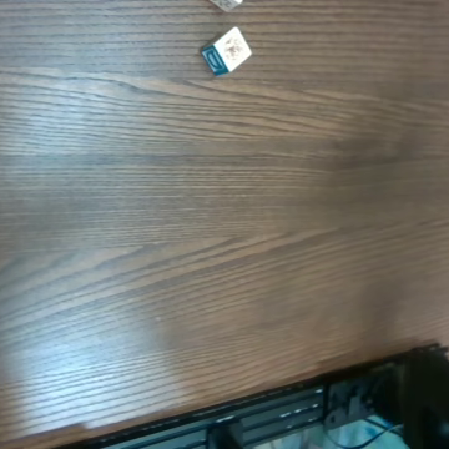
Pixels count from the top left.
Prompt: How far across, left or right, is the block seen at column 226, row 51 from the jaws (mm)? Format: JSON Count right as positive.
Response: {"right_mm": 38}

Prompt: How far should the fingers shift up or down, in the wrist frame, to be in line with the block seen at column 226, row 51 (mm)? Format: JSON Count up as positive.
Response: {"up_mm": 52}

Prompt: how much further forward from the fingertips to the block seen at column 226, row 51
Give it in mm. Format: JSON
Response: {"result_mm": 337}

